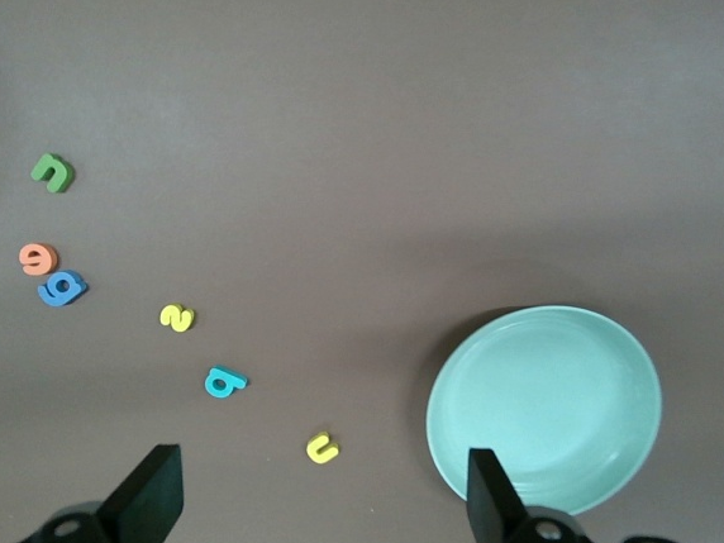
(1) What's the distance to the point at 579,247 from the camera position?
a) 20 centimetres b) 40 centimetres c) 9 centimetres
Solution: b
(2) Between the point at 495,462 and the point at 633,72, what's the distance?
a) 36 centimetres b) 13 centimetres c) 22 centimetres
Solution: a
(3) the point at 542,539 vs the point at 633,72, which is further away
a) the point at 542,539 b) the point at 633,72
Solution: b
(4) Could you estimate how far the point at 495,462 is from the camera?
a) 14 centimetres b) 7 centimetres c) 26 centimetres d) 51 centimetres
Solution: a
